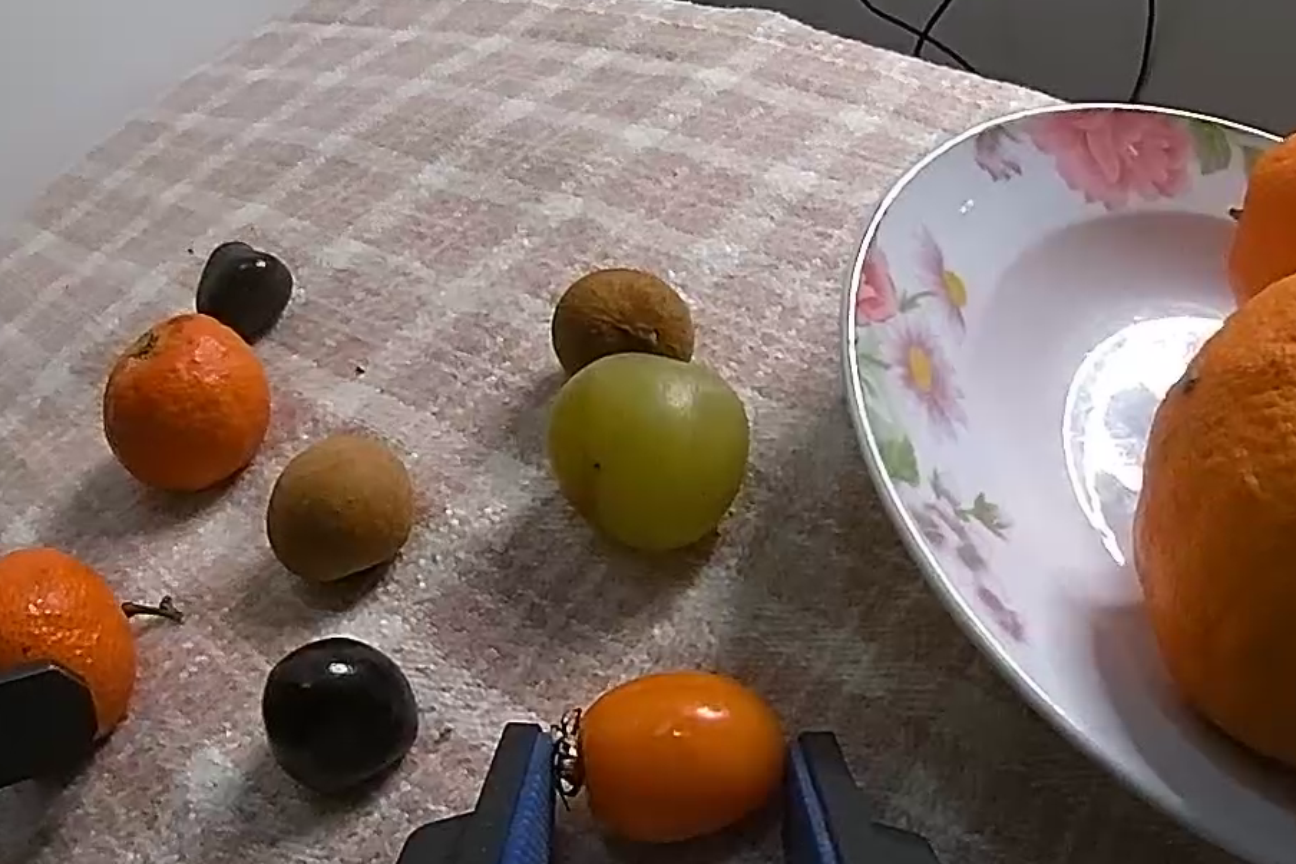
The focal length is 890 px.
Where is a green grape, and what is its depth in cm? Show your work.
Pixel: (648, 437)
Edges: (548, 430), (744, 472)
Apparent size = sqrt((744 - 548)**2 + (472 - 430)**2) = 200 px
True size ~ 3.3 cm
Depth = focal length * true size / apparent size = 890 * 3.3 / 200 = 14.7 cm
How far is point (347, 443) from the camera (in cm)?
15.2
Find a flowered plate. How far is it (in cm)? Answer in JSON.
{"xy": [1038, 275], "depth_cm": 16.1}
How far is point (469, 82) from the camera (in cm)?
26.9
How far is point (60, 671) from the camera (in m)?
0.117
